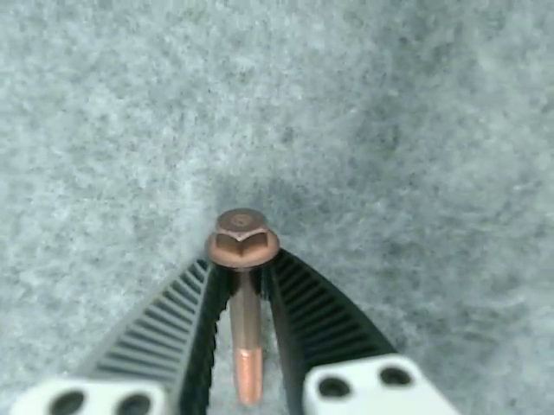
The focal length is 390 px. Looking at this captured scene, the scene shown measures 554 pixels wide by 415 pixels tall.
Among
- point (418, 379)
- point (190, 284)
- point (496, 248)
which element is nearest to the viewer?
point (418, 379)

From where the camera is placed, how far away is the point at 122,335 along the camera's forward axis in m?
0.09

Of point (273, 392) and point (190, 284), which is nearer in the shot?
point (190, 284)

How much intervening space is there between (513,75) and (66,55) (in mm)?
148

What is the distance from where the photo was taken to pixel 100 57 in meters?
0.12

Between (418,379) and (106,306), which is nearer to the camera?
(418,379)

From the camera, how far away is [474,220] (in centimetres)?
14.1

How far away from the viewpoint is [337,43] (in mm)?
128

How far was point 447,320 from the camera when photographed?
0.477 feet

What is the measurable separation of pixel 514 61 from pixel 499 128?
0.073 feet

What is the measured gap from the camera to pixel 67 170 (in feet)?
0.42

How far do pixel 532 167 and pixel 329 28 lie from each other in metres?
0.09

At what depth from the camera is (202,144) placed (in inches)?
5.14

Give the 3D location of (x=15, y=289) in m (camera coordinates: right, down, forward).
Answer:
(-0.089, 0.027, 0.133)

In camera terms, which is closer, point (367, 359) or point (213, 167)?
point (367, 359)

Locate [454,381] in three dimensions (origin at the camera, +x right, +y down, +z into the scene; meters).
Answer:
(0.068, 0.065, 0.149)

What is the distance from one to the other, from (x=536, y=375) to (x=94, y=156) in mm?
181

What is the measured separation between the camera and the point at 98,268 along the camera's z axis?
0.442 ft

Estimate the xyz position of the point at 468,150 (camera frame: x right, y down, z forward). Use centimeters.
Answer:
(6.7, -2.1, 13.6)

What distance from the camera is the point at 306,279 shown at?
4.20 inches

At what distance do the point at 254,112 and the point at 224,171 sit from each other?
0.02m

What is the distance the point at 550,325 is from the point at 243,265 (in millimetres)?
121

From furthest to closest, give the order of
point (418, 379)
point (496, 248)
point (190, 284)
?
1. point (496, 248)
2. point (190, 284)
3. point (418, 379)
